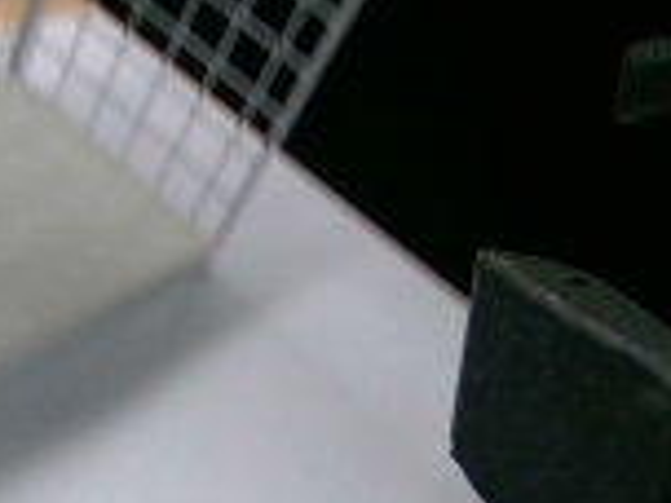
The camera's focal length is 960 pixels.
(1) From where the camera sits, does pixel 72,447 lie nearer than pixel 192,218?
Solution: yes
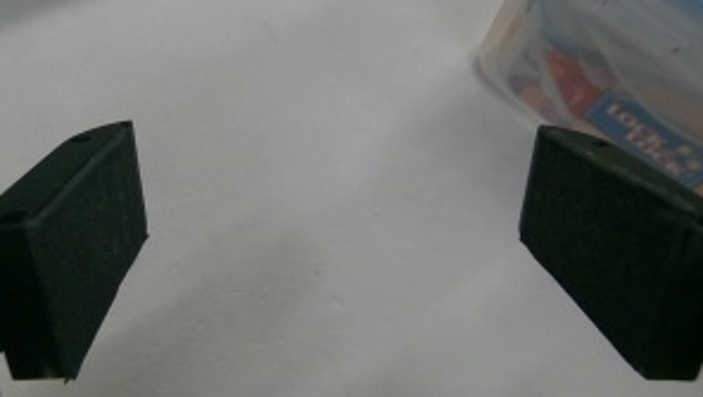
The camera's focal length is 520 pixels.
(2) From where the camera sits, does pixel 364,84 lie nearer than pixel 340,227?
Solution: no
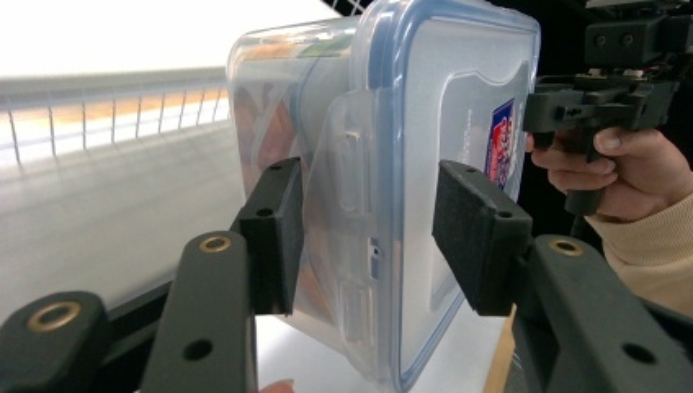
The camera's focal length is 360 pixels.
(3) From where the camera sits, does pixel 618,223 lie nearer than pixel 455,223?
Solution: no
